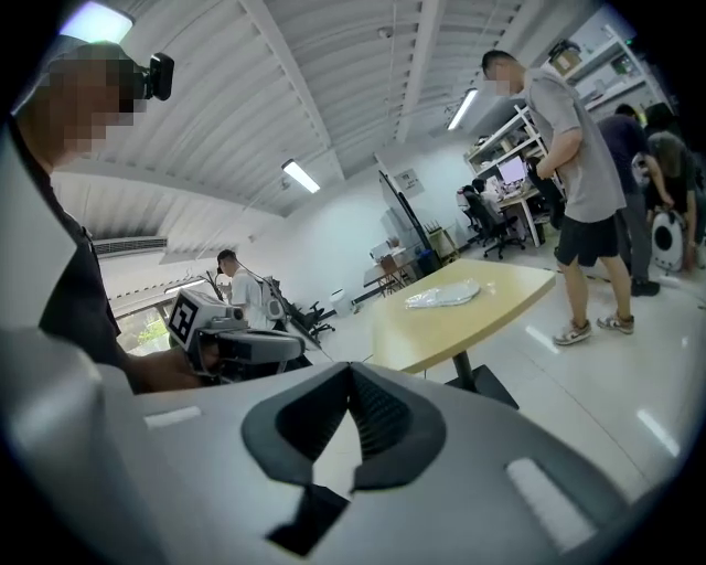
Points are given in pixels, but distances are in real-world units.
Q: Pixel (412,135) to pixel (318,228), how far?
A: 3.273 meters
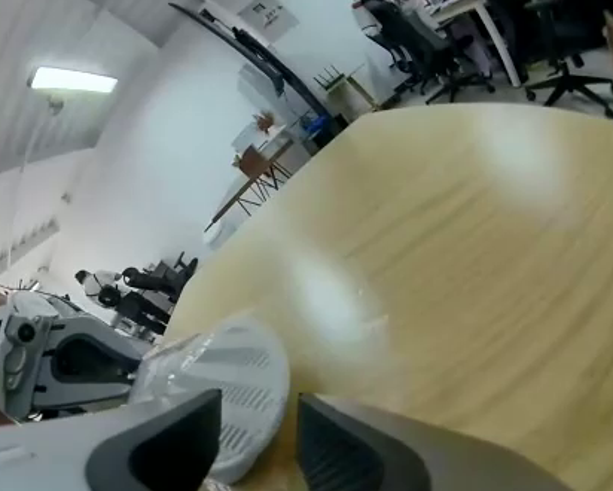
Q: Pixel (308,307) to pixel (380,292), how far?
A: 0.060 meters
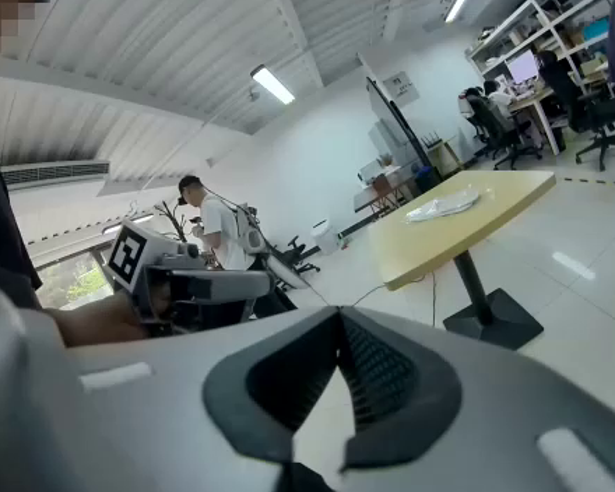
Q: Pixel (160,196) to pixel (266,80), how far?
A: 3.934 meters
